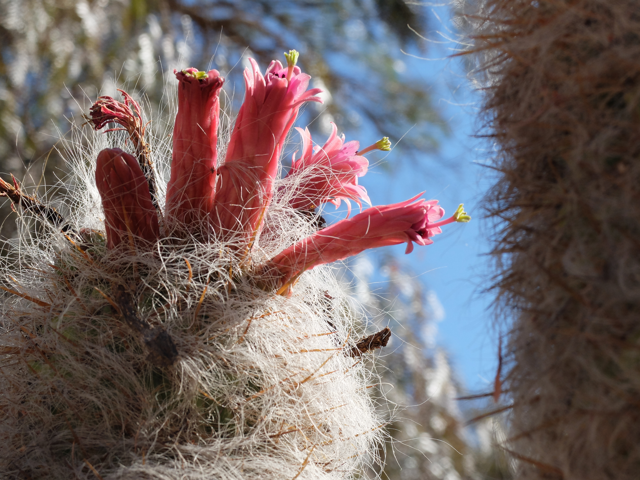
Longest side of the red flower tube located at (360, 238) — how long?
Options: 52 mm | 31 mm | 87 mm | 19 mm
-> 52 mm
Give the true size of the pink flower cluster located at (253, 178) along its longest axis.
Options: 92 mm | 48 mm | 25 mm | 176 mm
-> 92 mm
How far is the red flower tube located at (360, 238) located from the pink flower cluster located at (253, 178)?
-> 30 mm
